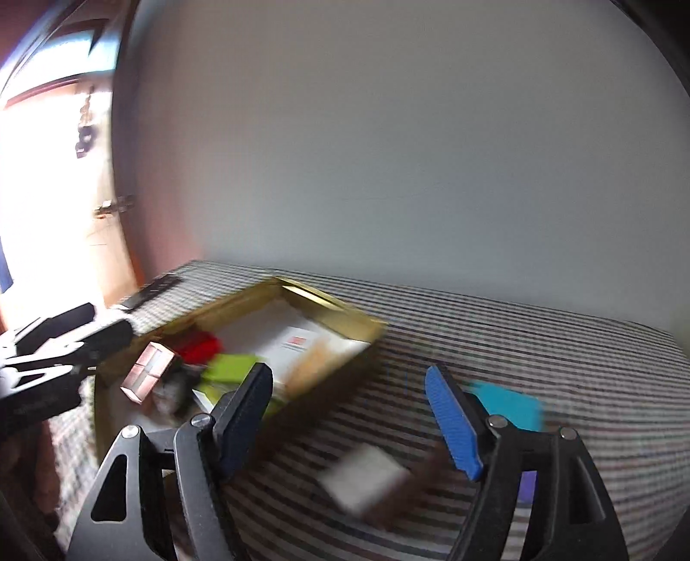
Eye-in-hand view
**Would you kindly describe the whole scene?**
A table with a dark and light striped or checked covering stands against a plain grey wall, with a bright doorway on the left. An open container holds assorted small items, and a few more objects lie on the table. Black gripper fingers reach in from the bottom, and another black gripper is visible at the left edge.

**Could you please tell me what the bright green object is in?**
The bright green object is in the open box with the gold-coloured rim.

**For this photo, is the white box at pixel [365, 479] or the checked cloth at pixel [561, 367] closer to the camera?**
The white box

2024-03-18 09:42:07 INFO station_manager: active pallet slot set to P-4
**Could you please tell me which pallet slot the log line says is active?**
P-4

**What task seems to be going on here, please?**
Sorting or picking up small objects with grippers.

